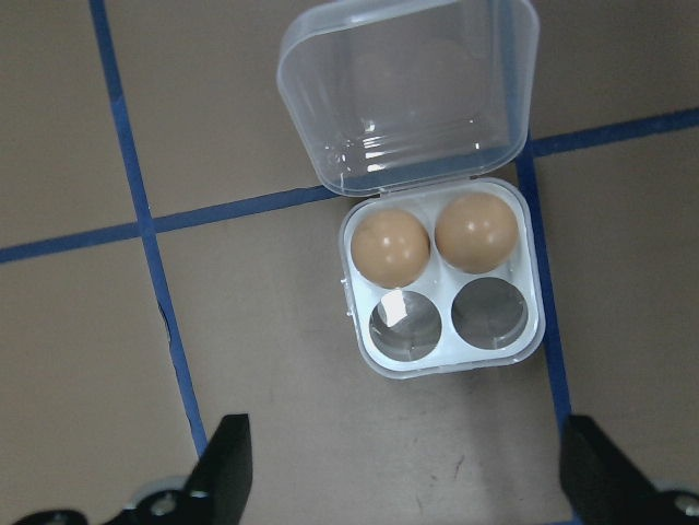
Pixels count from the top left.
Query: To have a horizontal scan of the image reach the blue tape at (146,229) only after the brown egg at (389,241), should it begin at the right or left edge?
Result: right
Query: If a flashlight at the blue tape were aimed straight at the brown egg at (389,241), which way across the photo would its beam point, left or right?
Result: right
